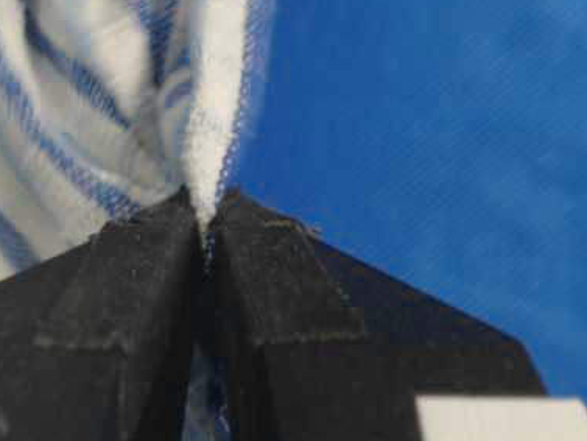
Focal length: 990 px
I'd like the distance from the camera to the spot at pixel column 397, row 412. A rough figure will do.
about 8 cm
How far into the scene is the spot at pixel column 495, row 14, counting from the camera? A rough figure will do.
about 21 cm
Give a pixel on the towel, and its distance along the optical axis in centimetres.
column 53, row 42, 16 cm
